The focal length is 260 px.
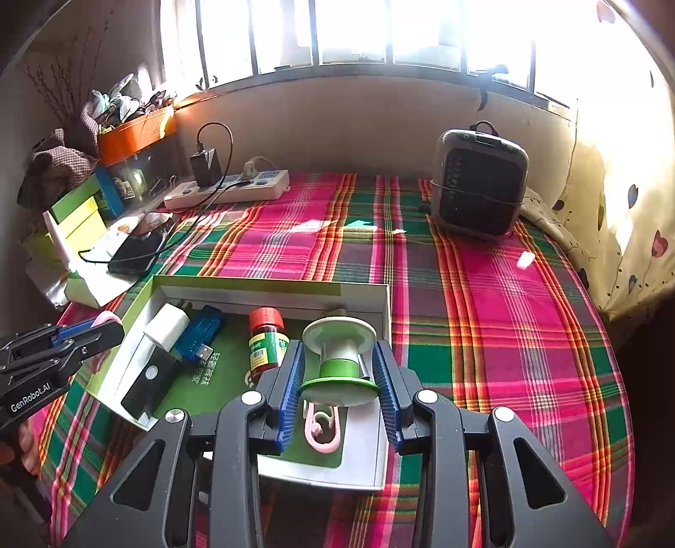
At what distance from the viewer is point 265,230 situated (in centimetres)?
33.2

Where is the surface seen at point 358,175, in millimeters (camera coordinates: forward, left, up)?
(457, -42, 200)

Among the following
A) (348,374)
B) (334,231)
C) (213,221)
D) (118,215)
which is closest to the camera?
(348,374)

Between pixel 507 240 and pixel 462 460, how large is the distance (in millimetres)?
346

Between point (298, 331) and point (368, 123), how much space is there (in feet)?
1.346

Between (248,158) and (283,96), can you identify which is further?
(248,158)

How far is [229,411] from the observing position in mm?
69

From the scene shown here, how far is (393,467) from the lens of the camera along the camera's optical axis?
0.438ft

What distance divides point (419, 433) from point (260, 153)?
1.929 feet

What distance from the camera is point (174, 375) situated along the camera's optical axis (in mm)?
173

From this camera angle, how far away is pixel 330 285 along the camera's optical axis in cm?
20.6

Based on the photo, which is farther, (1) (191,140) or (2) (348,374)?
(1) (191,140)

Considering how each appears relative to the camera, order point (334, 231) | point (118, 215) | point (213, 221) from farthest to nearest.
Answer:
point (118, 215)
point (213, 221)
point (334, 231)

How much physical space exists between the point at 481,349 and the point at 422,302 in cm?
7.1

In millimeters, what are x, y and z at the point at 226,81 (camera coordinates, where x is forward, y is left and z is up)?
(426, 253, 465)

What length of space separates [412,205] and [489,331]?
0.767 ft

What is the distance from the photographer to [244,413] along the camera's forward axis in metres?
0.068

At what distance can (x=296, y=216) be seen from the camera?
1.167 ft

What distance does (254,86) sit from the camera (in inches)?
16.22

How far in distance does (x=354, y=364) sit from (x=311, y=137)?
0.490m

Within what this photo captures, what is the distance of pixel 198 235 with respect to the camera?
13.47 inches

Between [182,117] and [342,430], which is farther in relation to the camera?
[182,117]

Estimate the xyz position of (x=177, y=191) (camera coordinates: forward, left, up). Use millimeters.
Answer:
(438, 326, 189)
